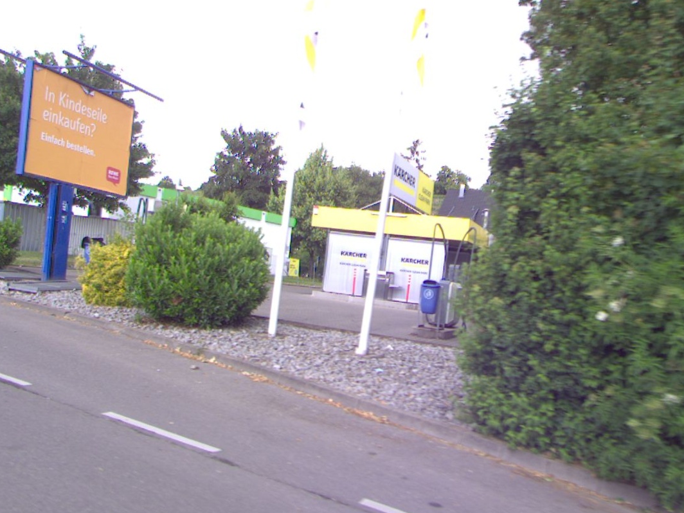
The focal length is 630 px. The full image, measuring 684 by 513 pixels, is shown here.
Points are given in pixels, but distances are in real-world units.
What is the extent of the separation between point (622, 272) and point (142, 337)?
29.2 feet

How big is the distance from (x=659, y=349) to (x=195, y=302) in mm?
8587

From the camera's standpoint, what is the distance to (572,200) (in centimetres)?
591

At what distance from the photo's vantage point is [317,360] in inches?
394

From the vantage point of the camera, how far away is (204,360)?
9812mm

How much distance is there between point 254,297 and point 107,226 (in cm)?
1865

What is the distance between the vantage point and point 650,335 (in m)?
4.59

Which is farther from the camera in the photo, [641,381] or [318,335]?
[318,335]

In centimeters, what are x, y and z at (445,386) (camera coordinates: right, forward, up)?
(145, 872, -176)

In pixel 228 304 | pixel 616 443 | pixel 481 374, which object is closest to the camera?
pixel 616 443

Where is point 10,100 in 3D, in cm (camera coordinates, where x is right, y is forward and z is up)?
(-1165, 2375, 524)

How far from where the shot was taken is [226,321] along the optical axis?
1211 cm

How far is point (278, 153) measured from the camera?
193 feet

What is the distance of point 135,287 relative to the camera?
12145 mm

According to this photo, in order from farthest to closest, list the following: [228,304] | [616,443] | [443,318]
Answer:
[443,318] → [228,304] → [616,443]

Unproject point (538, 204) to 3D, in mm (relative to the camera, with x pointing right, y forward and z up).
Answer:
(1863, 5939, 478)

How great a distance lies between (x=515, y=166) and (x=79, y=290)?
12659mm

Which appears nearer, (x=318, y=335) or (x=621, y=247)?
(x=621, y=247)

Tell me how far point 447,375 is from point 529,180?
13.2 feet

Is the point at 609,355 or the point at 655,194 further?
the point at 609,355

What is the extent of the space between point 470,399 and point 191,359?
449 cm

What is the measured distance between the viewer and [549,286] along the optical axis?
5955mm

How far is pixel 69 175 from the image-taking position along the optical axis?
17466 mm
